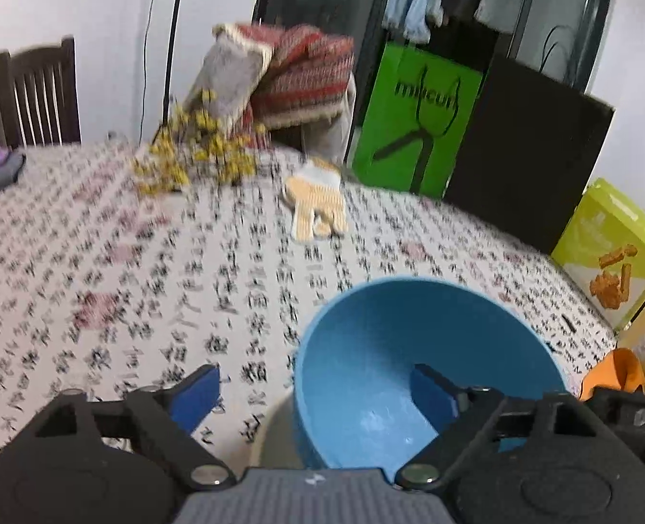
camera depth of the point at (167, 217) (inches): 18.2
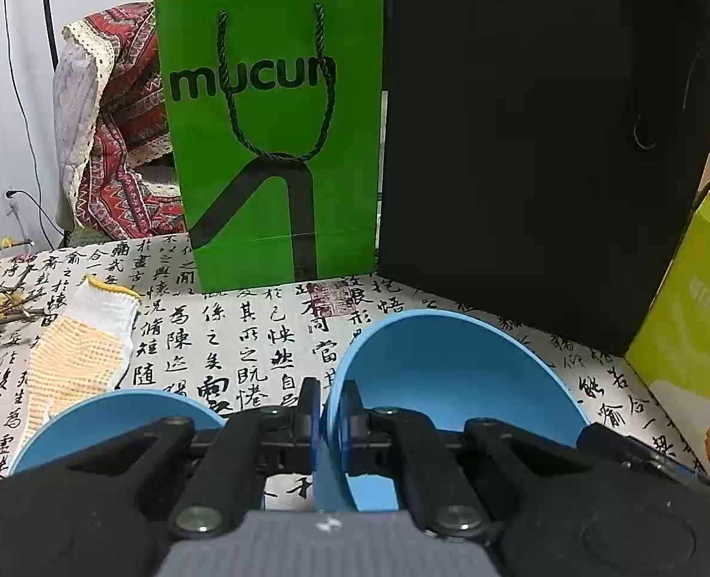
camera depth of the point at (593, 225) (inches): 12.4
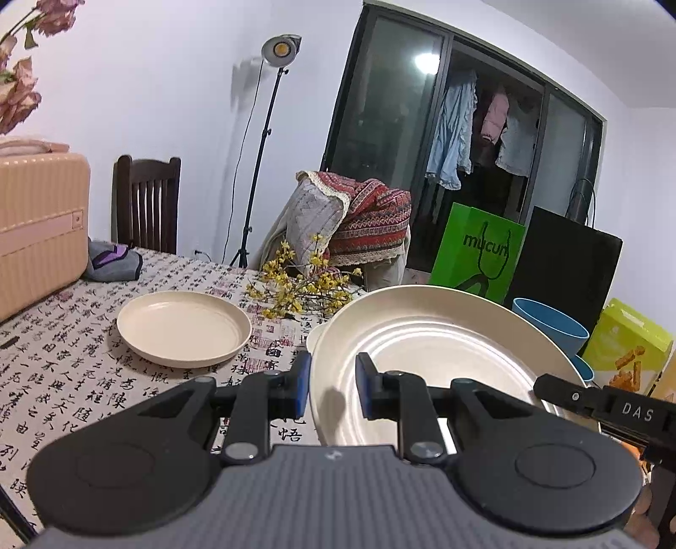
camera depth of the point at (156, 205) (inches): 39.7
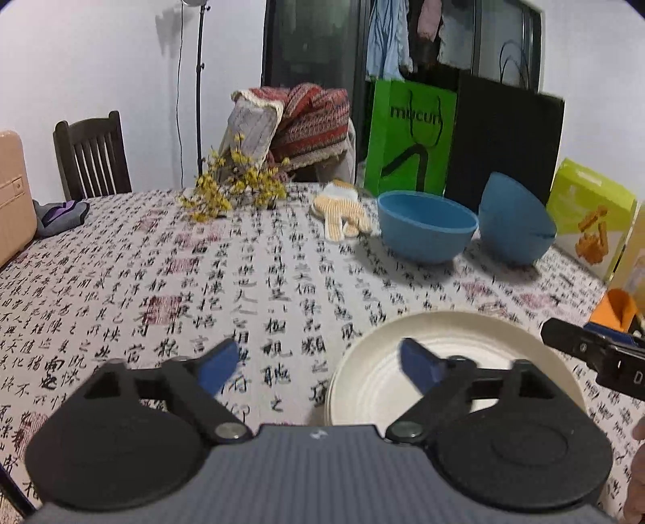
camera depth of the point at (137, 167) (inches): 50.5
